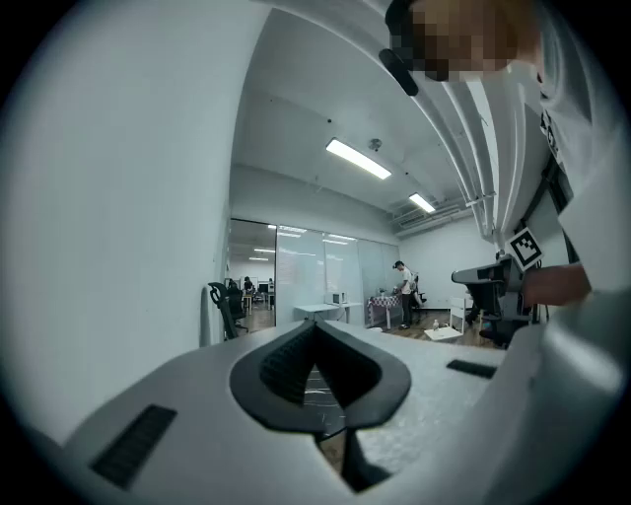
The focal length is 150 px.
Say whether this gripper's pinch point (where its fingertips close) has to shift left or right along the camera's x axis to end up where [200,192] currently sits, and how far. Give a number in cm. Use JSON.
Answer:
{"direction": "left", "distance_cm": 65.0}

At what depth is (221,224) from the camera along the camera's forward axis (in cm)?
172.2

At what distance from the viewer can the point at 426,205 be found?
304.7 centimetres

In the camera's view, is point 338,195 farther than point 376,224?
No

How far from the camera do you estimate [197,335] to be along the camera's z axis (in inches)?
29.08

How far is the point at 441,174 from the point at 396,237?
2.851 m

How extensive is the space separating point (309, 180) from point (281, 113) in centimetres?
153.4

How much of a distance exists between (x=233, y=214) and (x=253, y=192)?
61.8 cm

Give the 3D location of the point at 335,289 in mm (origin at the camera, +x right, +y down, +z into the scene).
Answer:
(450, 870, 3267)

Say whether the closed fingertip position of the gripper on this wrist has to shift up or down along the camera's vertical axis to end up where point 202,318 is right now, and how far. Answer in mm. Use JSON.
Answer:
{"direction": "down", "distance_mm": 461}

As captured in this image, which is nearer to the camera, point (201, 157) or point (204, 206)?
point (201, 157)

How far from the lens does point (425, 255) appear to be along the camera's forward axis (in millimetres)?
4350

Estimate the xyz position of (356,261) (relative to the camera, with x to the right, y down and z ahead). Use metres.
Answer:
(1.051, 0.284, 3.754)

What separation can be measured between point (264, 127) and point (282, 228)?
178.9 cm

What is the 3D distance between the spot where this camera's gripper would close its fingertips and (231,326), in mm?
1080

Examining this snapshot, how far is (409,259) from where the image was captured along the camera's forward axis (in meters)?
4.764

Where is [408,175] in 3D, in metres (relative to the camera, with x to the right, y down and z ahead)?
(2.083, -1.703, 2.811)

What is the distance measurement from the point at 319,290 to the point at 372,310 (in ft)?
5.544

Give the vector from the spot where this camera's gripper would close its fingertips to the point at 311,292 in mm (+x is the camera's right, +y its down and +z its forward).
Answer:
(-102, 796, 2856)

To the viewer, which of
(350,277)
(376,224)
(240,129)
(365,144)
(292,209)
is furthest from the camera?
(376,224)

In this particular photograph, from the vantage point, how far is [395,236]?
5055 millimetres

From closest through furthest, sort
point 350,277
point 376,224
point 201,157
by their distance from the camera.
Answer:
point 201,157 < point 350,277 < point 376,224

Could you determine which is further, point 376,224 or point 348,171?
point 376,224

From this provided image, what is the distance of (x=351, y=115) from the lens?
64.16 inches

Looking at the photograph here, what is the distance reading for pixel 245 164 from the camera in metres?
2.443

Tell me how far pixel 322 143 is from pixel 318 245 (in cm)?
200.3

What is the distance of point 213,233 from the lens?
127.6 cm
